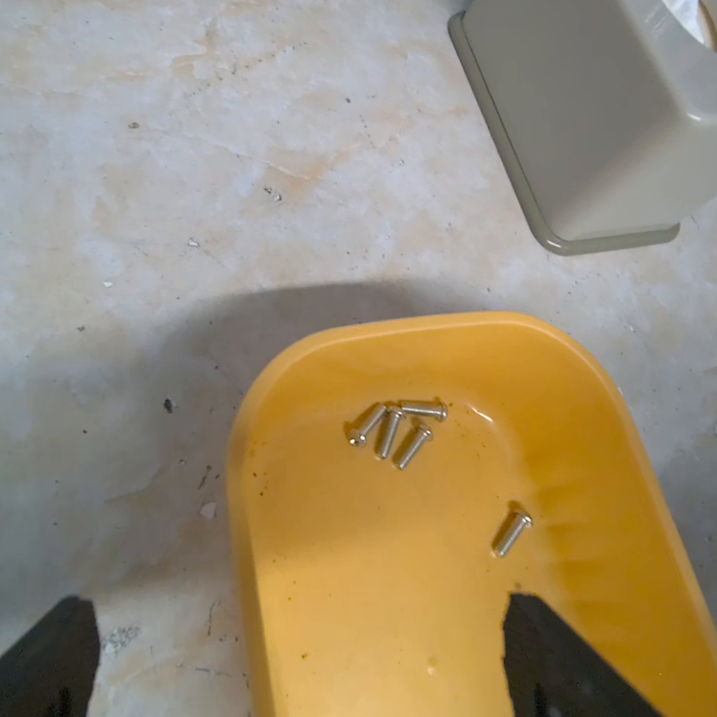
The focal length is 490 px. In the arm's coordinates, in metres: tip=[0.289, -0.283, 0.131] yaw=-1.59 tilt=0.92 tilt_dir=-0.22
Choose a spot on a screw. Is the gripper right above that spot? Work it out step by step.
Screw: pixel (394, 412)
Where the gripper would land: (246, 595)
Error right in the image ~ 0.065 m
Error up in the image ~ 0.073 m
Image right, in the arm's axes = (cos(yaw), sin(yaw)) = (cos(-1.59), sin(-1.59)) = (-0.019, -1.000)
Image up, in the arm's axes = (-sin(yaw), cos(yaw)) = (1.000, -0.019)
Move = error right * image right + error up * image up = 0.065 * (-0.019, -1.000) + 0.073 * (1.000, -0.019) = (0.072, -0.066) m
Goal = tip + move = (0.289, -0.283) + (0.072, -0.066) = (0.361, -0.349) m
Distance to move = sqrt(0.072**2 + (-0.066)**2) = 0.098 m
Lined up (within 0.02 m)? 0.098 >= 0.02, so no
